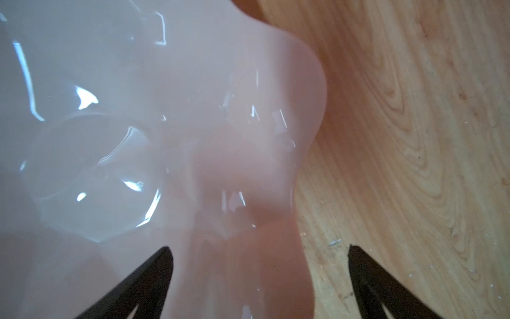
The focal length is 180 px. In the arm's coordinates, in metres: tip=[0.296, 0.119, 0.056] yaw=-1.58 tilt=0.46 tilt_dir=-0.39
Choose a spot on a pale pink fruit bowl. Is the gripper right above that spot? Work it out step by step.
Pale pink fruit bowl: at (163, 102)
Spot straight below the gripper: (246, 220)
Error right in the picture ≈ -0.058 m
Error up in the picture ≈ 0.083 m
Picture right, in the arm's axes = (cos(yaw), sin(yaw)) = (cos(-1.58), sin(-1.58)) = (-0.009, -1.000)
Picture up, in the arm's axes = (-sin(yaw), cos(yaw)) = (1.000, -0.009)
Move = error right × picture right + error up × picture up = -0.058 × (-0.009, -1.000) + 0.083 × (1.000, -0.009) = (0.084, 0.057) m
Goal = tip + move = (0.296, 0.119) + (0.084, 0.057) = (0.380, 0.176) m
Distance to move = √(0.084² + 0.057²) = 0.102 m
Lined up (within 0.02 m)? 0.102 ≥ 0.02, so no
